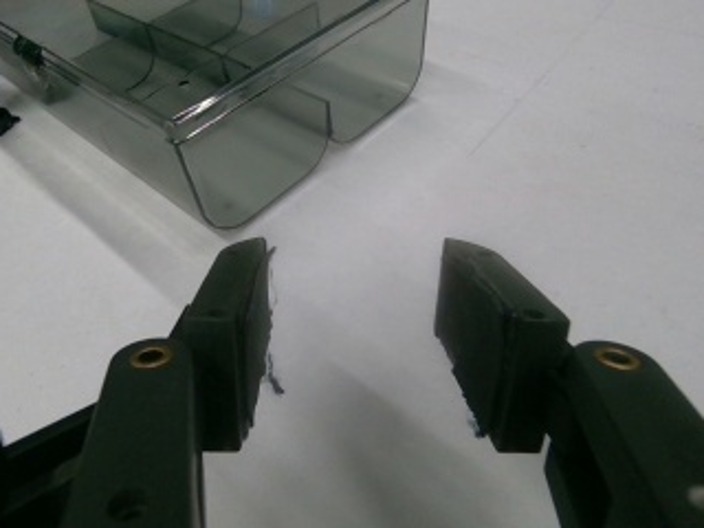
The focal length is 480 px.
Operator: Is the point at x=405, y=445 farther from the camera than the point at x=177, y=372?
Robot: yes
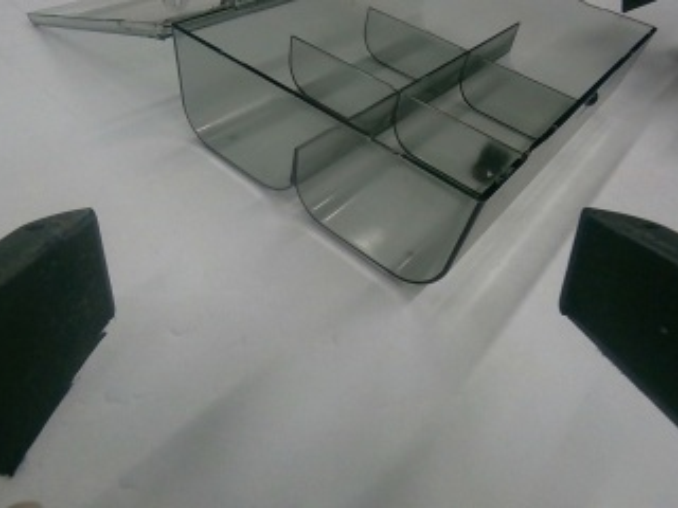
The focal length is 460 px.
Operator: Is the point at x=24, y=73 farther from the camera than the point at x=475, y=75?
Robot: no
